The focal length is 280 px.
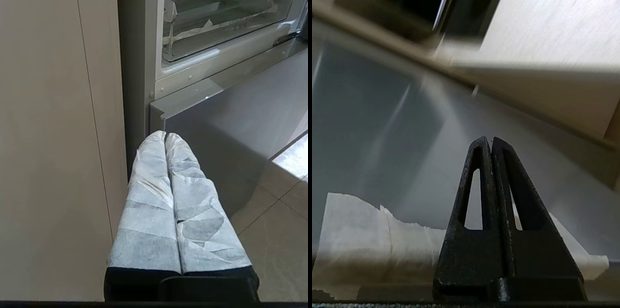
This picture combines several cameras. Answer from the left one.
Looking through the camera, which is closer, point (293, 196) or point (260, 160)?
point (260, 160)

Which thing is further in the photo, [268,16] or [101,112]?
[268,16]

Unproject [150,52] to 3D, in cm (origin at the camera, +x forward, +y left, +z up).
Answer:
(47.6, 0.7, 17.4)

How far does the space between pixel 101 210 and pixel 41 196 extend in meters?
0.18

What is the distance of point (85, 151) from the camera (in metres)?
0.52

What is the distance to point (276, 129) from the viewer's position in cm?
96.2

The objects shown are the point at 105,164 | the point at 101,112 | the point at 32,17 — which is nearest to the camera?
the point at 32,17

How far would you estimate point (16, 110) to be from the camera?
38.7 centimetres

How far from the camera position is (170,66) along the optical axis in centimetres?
52.7

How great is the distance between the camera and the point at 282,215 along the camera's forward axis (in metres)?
1.32

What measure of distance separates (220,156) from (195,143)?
0.17m

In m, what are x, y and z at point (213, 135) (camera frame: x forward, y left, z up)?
(0.666, -0.140, 0.043)

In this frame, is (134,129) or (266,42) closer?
(134,129)

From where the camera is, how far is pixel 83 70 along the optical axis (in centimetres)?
42.3

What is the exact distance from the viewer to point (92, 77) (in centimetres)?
44.1

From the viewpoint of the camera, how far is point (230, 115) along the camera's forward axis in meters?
0.67

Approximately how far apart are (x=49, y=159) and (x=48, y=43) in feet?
0.63

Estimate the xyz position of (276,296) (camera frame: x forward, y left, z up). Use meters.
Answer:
(1.064, -0.464, -0.541)

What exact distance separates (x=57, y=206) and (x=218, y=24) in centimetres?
50.7

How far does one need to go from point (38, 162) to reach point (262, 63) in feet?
1.84

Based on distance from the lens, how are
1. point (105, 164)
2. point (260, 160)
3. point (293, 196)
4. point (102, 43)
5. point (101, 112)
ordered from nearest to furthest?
1. point (102, 43)
2. point (101, 112)
3. point (105, 164)
4. point (260, 160)
5. point (293, 196)

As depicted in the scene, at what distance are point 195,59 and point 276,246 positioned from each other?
963mm

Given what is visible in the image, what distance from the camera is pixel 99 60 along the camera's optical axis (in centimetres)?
43.2
